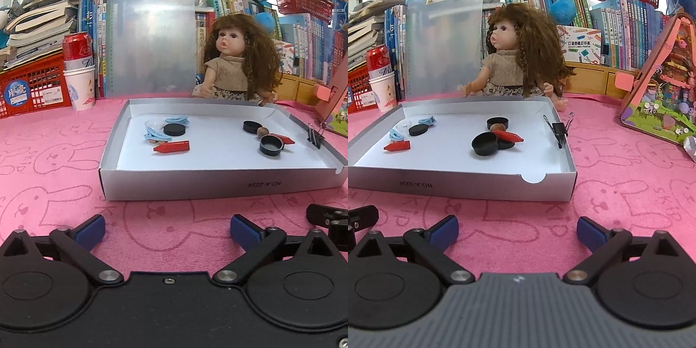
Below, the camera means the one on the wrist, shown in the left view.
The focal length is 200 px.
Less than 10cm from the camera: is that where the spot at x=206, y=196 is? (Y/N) N.
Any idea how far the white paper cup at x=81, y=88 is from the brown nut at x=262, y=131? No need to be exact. Approx. 38cm.
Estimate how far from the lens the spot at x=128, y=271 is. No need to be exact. Approx. 13cm.
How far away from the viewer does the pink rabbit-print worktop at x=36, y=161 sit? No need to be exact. Approx. 23cm.
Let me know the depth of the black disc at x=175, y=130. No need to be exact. Approx. 29cm.
